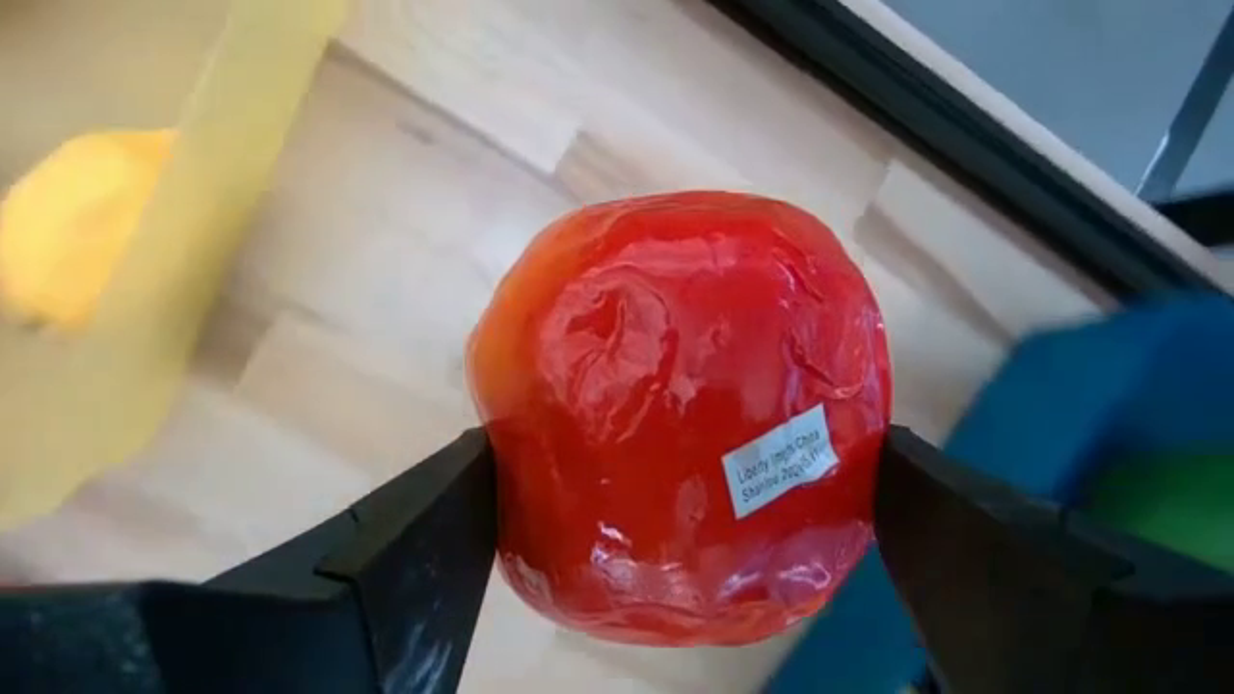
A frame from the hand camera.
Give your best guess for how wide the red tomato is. 6.3 centimeters
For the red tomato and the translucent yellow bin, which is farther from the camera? The translucent yellow bin is further away.
